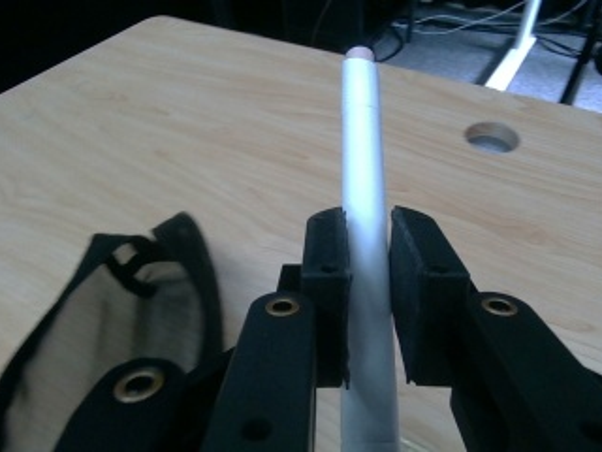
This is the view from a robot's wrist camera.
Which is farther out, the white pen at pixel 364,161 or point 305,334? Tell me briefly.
The white pen at pixel 364,161 is more distant.
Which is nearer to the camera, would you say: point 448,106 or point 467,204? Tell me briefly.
Pretty sure it's point 467,204.
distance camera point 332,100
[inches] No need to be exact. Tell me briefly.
The camera is 17 inches from point 332,100.
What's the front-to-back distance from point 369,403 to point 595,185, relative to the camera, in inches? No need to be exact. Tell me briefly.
That's about 9 inches.
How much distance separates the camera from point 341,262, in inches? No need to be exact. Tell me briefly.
Looks like 3 inches.
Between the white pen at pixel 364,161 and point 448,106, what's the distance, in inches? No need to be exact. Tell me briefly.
It comes to 13 inches.
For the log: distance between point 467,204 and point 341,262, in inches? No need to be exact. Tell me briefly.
Approximately 11 inches.
